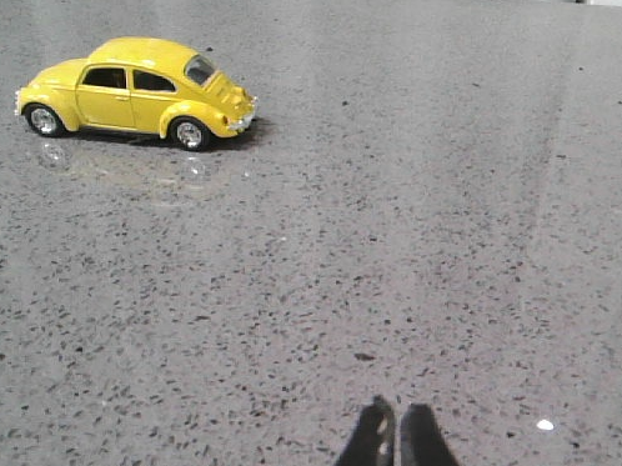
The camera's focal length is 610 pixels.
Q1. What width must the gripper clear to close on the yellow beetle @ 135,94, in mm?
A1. Maybe 45 millimeters.

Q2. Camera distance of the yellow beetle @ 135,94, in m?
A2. Looks like 0.284 meters.

